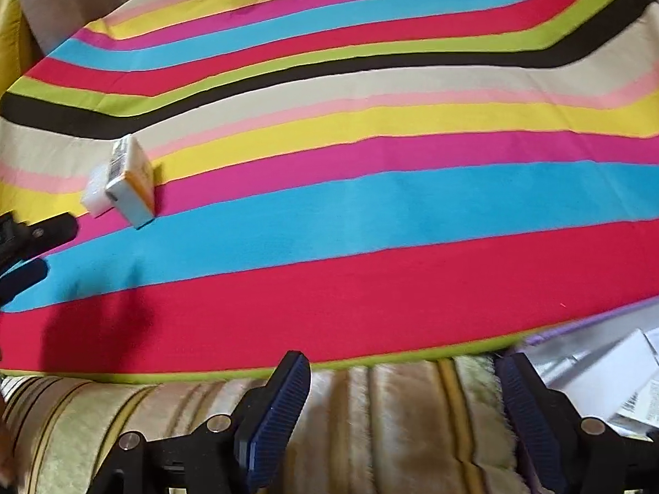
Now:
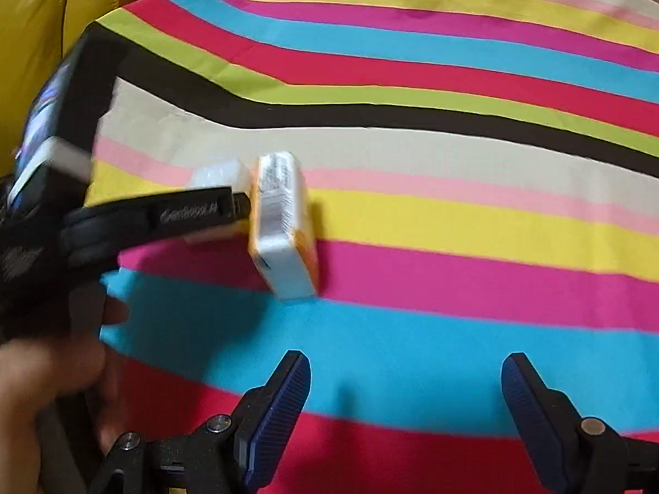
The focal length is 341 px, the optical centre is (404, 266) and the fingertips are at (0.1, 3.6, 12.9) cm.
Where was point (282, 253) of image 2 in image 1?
[118, 185]
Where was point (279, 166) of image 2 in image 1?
[122, 143]
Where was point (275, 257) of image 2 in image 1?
[115, 190]
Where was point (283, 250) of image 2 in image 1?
[118, 183]
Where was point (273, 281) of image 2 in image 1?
[127, 215]
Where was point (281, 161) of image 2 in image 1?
[124, 140]
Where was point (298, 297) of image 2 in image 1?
[145, 222]
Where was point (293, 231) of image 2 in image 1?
[125, 172]
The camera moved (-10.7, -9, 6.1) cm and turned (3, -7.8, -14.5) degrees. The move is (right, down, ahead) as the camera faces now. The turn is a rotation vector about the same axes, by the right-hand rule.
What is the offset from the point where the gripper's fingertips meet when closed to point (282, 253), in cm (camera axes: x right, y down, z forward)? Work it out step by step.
Same point in image 1: (118, 185)
Lens distortion: too large to triangulate
Depth: about 14.5 cm
Right of the camera: about -5.4 cm
Down from the camera: about -0.6 cm
Offset = (right, down, depth) - fingertips = (-5.4, -0.6, 14.5) - (0.1, 3.6, 12.9) = (-5.5, -4.2, 1.6) cm
Would the fingertips close on that exact spot? no
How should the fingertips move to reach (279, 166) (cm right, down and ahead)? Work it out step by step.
Same point in image 1: (122, 143)
Lens distortion: too large to triangulate
Depth: about 17.2 cm
Right of the camera: about -6.8 cm
Down from the camera: about -5.5 cm
Offset = (right, down, depth) - fingertips = (-6.8, -5.5, 17.2) - (0.1, 3.6, 12.9) = (-6.9, -9.1, 4.3) cm
Would the fingertips close on that exact spot? no
